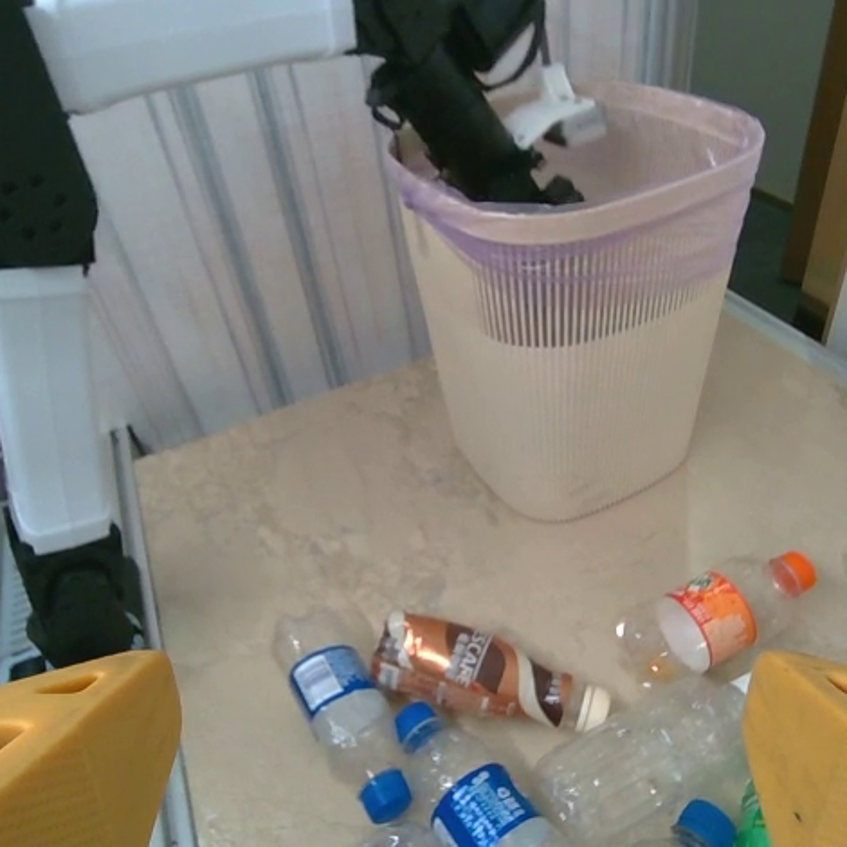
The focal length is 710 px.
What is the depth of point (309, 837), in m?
0.46
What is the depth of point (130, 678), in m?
0.08
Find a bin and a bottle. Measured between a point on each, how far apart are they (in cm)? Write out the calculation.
Bin: at (573, 316), depth ≈ 48.8 cm
Bottle: at (348, 712), depth ≈ 46.6 cm
Difference in the image plane ≈ 30.4 cm
Depth difference = 48.8 - 46.6 = 2.2 cm
Straight-line distance = √(difference in the image plane² + depth difference²) = √(30.4² + 2.2²) = 30.5 cm
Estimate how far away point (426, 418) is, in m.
0.77
